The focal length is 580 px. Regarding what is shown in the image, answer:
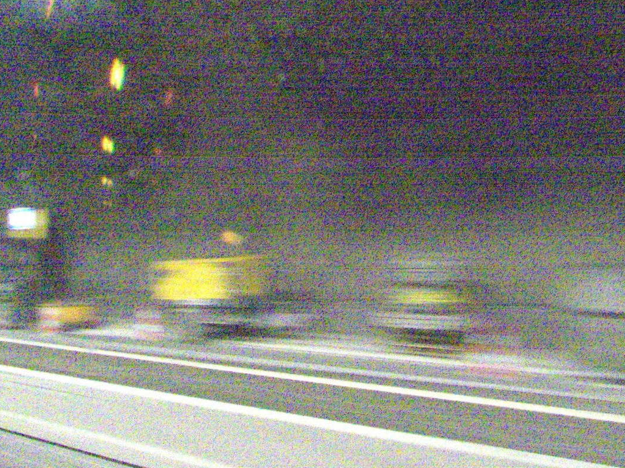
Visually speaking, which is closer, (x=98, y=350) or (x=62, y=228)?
(x=98, y=350)

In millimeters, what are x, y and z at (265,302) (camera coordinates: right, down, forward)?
(-931, 1333, 11907)

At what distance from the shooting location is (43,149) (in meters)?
17.9

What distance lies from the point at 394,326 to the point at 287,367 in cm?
205

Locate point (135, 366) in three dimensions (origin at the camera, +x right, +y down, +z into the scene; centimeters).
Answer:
(-261, 191, 893)

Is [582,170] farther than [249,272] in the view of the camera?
No

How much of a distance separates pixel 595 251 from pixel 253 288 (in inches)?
252

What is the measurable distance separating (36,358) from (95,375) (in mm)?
2172

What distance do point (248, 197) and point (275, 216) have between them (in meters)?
0.87

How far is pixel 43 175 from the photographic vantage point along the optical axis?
738 inches

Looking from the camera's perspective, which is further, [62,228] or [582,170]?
[62,228]

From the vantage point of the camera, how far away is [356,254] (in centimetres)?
1227

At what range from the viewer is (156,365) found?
907 centimetres

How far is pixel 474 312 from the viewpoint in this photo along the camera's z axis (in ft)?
31.1

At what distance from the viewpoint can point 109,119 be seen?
15.5 meters

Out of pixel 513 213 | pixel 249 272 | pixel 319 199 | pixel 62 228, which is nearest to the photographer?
pixel 513 213

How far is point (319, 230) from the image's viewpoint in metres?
12.9

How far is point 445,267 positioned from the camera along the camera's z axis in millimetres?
9129

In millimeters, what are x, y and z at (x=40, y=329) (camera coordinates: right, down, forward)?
(-6255, 2143, 14246)

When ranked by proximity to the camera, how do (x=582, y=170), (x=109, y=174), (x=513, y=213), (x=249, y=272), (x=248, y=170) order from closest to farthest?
(x=582, y=170)
(x=513, y=213)
(x=249, y=272)
(x=248, y=170)
(x=109, y=174)

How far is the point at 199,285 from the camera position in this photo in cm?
1188

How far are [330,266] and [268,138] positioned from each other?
3.01m

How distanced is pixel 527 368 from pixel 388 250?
13.8 feet
